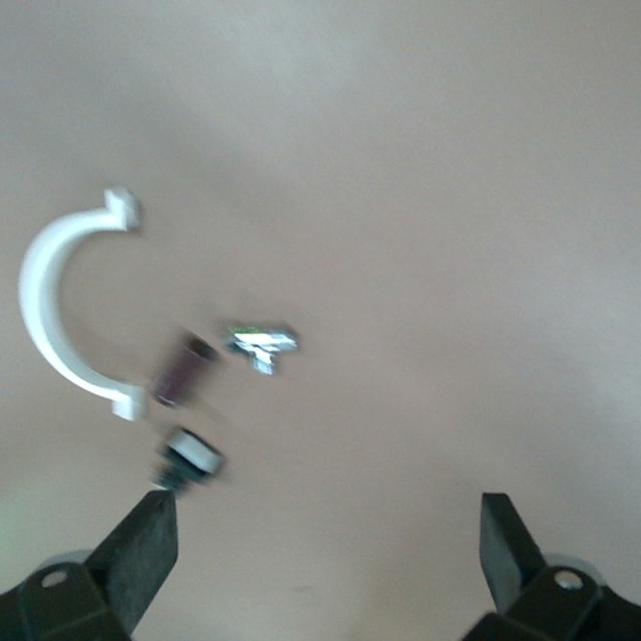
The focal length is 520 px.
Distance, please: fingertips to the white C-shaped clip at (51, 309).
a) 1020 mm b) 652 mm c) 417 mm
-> c)
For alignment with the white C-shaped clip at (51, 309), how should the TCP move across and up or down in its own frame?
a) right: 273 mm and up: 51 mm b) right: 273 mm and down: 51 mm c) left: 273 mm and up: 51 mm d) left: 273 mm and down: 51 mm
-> c)
